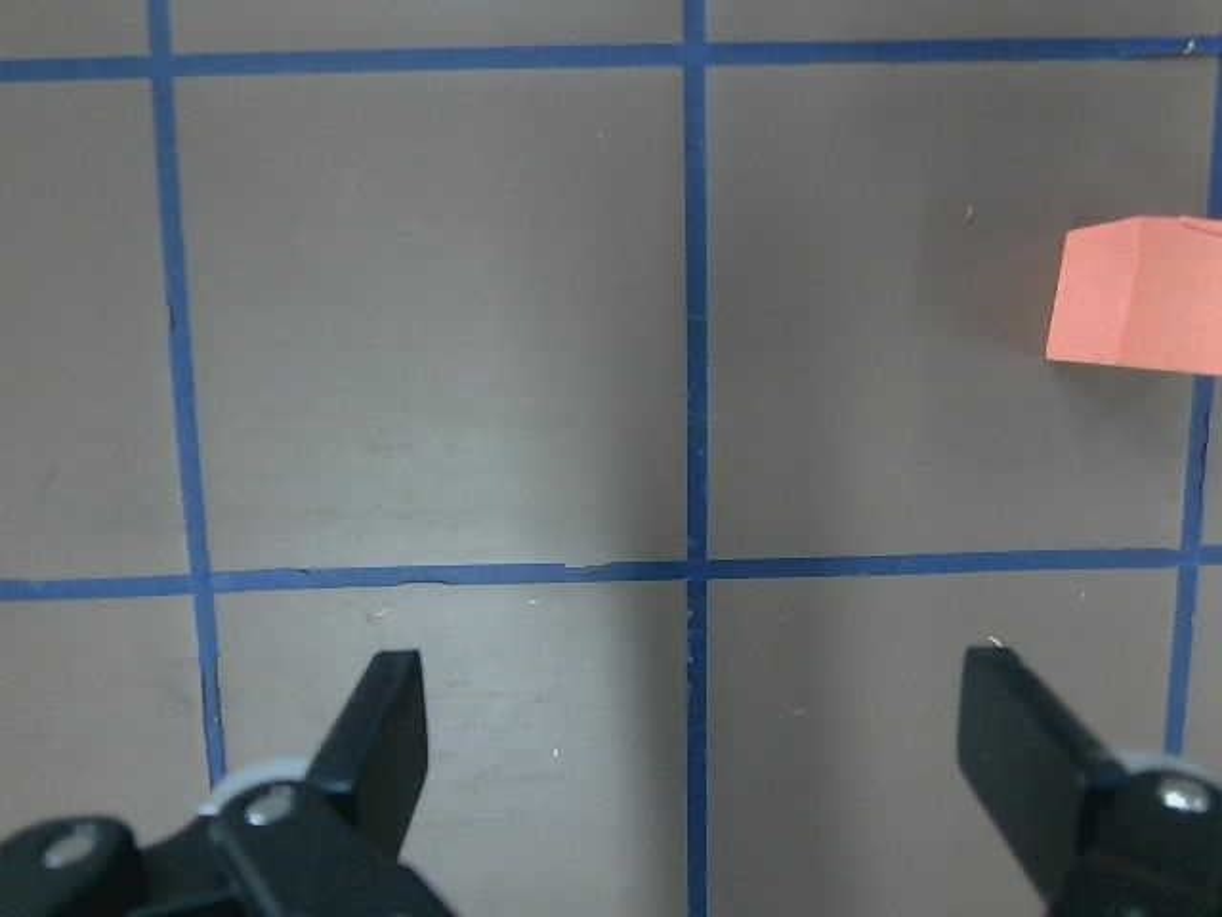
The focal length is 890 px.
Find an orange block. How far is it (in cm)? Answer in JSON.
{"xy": [1138, 291], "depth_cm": 35.9}
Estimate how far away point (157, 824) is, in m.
0.453
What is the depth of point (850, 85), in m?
0.402
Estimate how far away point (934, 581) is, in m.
0.438
